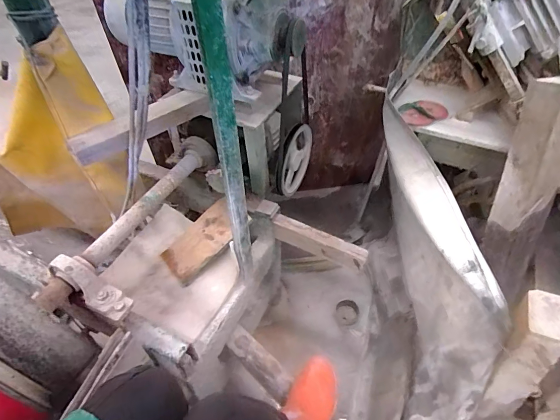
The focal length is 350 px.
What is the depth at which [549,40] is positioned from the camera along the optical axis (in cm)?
70.9

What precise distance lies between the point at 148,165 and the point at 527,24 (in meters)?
1.016

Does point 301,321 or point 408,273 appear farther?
point 301,321

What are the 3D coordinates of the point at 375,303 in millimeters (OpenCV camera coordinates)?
(349, 343, 1275)

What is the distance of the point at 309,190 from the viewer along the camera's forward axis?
1.752 meters

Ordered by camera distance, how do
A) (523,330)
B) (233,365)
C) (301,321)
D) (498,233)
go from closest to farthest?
(523,330) → (498,233) → (233,365) → (301,321)

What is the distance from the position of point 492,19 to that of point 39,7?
0.837 m

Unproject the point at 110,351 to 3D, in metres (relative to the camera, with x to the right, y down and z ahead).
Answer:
(-0.292, 0.243, 0.601)

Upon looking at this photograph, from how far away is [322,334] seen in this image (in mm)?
1260

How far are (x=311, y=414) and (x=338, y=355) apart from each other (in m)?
0.488

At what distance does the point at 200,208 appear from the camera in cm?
108.4

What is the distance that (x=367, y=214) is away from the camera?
1.557 m

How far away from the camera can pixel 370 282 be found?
1.320 meters

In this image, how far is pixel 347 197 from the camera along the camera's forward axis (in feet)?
5.544

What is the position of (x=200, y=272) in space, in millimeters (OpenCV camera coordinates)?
(-209, 163, 913)

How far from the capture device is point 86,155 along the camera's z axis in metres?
0.740

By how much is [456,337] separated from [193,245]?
0.648 meters

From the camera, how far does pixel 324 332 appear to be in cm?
126.5

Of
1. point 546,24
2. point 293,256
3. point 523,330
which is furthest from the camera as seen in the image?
point 293,256

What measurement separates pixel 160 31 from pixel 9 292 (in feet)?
2.046

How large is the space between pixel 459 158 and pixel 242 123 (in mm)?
615

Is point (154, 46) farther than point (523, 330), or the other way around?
point (154, 46)

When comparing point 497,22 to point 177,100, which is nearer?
point 497,22
